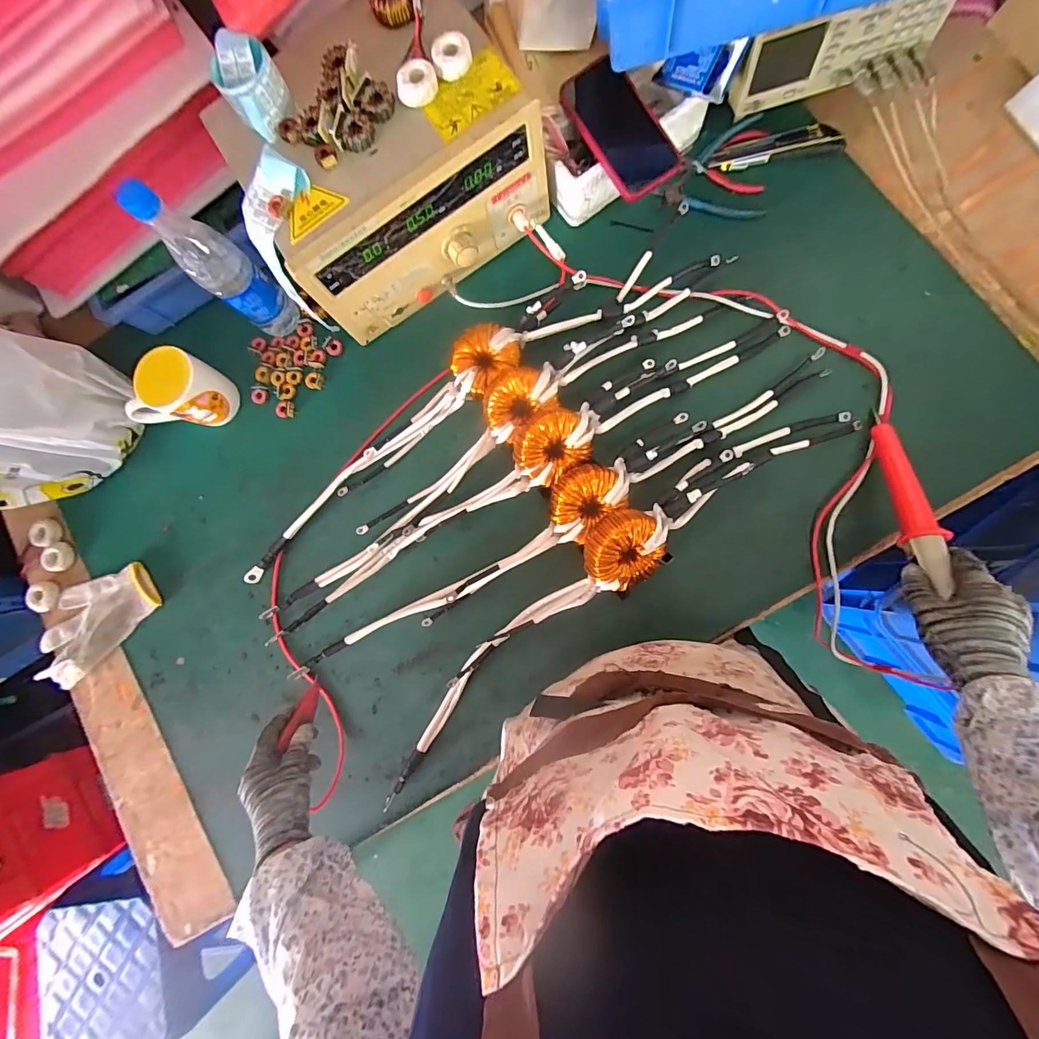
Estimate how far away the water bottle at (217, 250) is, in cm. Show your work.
Edge pixels: (125, 180), (290, 333)
Real size ~ 27.8 cm
Size in pixels = sqrt((290 - 125)**2 + (333 - 180)**2) = 225 px
Focal length ~ 440 px
Distance = focal length * real size / size in pixels = 440 * 27.8 / 225 = 54.4 cm
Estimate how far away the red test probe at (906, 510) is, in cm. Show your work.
Edge pixels: (870, 431), (953, 592)
Real size ~ 19.6 cm
Size in pixels = sqrt((953 - 870)**2 + (592 - 431)**2) = 181 px
Distance = focal length * real size / size in pixels = 440 * 19.6 / 181 = 47.6 cm
